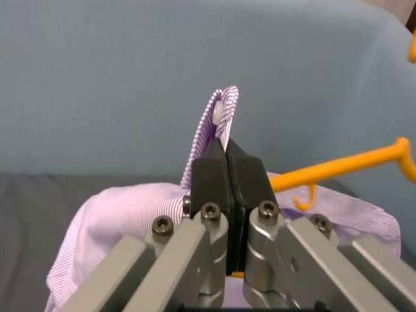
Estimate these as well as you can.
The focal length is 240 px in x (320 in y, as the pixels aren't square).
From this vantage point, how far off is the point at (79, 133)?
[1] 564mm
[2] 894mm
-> 1
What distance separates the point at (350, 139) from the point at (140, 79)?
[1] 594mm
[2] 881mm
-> 1
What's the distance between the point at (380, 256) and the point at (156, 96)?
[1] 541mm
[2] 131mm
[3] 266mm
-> 1
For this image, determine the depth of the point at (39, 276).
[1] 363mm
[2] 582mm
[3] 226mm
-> 1
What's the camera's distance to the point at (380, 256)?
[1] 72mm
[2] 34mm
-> 1
